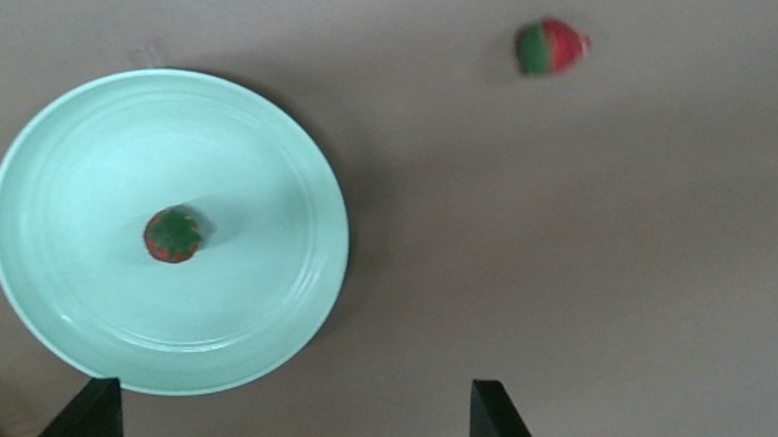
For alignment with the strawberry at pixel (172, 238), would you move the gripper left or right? It's left for the strawberry at pixel (172, 238).
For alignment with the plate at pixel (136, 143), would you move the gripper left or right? It's left for the plate.
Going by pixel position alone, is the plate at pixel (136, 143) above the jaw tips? Yes.
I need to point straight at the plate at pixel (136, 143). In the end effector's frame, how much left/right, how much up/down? Move 10.3 centimeters to the left and 6.2 centimeters up.
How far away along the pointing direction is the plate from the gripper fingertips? The plate: 17.6 centimeters.
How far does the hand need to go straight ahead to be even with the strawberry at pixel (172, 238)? It's 16.3 centimeters.
